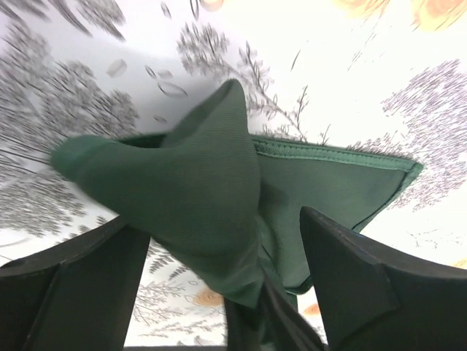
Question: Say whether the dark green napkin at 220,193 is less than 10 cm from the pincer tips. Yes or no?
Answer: Yes

